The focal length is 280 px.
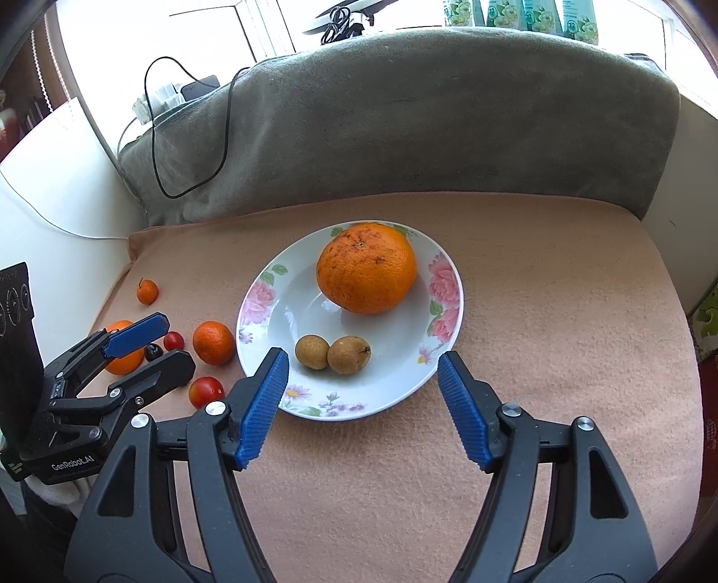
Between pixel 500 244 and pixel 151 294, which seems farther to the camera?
pixel 151 294

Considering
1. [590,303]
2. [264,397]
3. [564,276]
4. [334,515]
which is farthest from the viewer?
[564,276]

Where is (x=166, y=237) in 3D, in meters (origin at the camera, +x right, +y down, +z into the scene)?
(-0.360, -0.084, 0.418)

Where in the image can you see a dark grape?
(154,352)

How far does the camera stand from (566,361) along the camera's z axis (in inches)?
5.99

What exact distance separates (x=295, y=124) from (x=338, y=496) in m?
0.311

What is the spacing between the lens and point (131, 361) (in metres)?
0.242

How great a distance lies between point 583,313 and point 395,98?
0.241 metres

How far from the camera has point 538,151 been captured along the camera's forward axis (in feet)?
0.680

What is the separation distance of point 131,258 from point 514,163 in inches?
25.92

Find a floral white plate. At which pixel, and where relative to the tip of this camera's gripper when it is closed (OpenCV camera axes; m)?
(395, 386), offset (0.020, 0.026, 0.029)

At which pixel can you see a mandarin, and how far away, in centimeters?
(214, 342), 21.3 centimeters

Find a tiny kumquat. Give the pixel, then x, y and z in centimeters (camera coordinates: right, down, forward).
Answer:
(147, 292), at (-31.1, 1.3, 31.6)

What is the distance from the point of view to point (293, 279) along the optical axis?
9.96 inches

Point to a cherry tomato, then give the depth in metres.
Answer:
[207, 391], 0.189 metres

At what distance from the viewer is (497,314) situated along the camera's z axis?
0.193m

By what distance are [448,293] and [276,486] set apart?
0.186 meters

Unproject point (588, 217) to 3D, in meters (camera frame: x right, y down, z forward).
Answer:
(0.243, -0.071, 0.214)

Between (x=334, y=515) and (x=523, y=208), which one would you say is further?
(x=523, y=208)

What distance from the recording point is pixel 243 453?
2.34 inches

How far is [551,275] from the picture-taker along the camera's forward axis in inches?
7.73

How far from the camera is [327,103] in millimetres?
215
